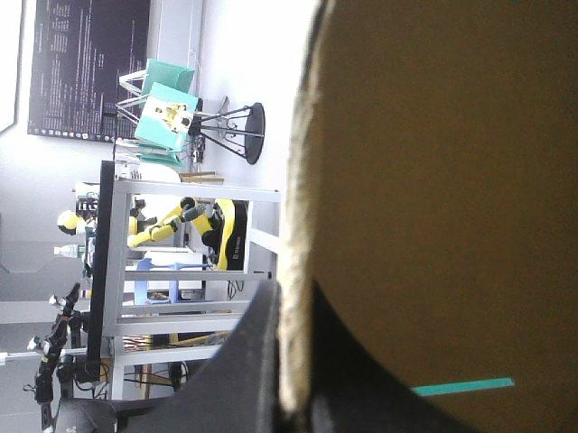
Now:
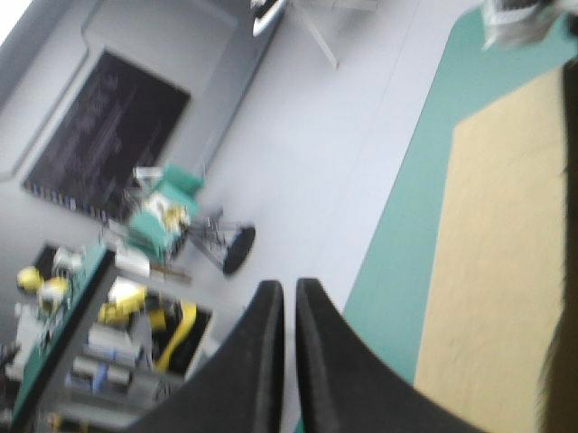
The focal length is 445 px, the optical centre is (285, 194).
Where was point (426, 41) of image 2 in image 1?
out of view
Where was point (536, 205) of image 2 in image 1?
out of view
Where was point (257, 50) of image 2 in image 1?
out of view
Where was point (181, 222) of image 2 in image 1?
[184, 120]
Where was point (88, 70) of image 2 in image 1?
out of view
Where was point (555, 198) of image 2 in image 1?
out of view
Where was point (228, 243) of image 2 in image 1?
[239, 127]
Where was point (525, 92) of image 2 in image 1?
out of view
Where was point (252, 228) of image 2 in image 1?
[257, 105]
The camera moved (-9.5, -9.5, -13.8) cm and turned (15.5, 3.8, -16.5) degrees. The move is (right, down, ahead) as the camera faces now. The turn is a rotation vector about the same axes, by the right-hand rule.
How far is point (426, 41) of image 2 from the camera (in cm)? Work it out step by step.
In image 1: out of view, so can't triangulate
Estimated depth ≈ 239.3 cm
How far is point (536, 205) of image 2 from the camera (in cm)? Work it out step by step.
In image 1: out of view, so can't triangulate
Estimated depth ≈ 43.0 cm
